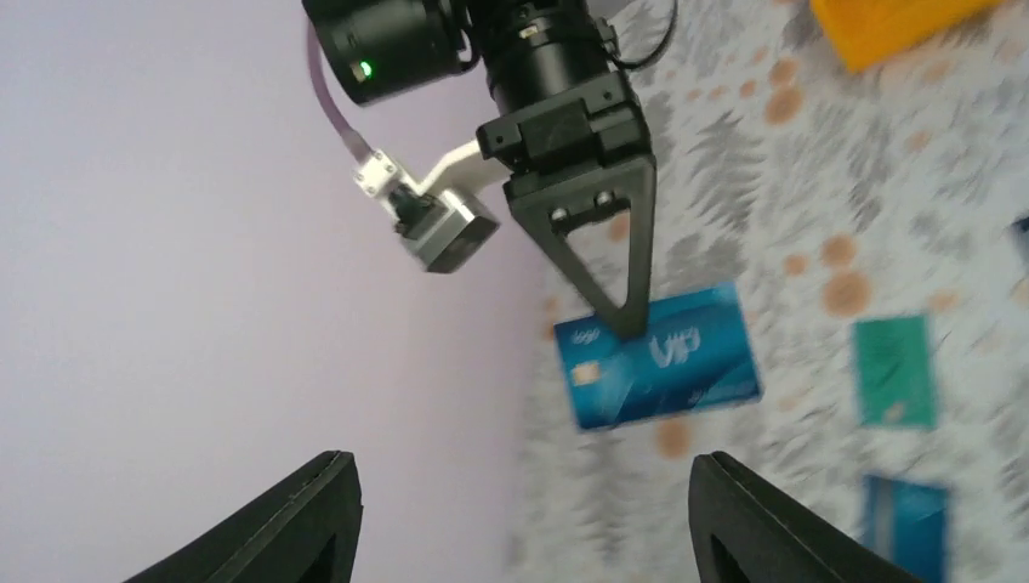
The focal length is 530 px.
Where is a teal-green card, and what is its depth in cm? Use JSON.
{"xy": [891, 340], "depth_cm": 40.8}
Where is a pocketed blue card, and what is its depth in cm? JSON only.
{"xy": [680, 369], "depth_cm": 23.6}
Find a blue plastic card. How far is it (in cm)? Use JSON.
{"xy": [905, 507], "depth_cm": 37.5}
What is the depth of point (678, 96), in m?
0.664
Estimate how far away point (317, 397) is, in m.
0.602
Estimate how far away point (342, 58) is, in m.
0.239
